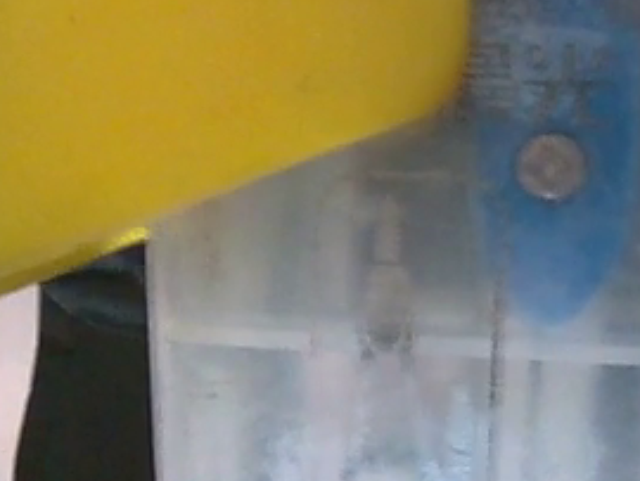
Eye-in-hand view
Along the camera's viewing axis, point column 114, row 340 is 256 millimeters out.
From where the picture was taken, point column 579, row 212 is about 70 millimeters away.
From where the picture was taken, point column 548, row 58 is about 69 millimeters away.
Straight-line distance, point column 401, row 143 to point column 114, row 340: 197 millimeters.
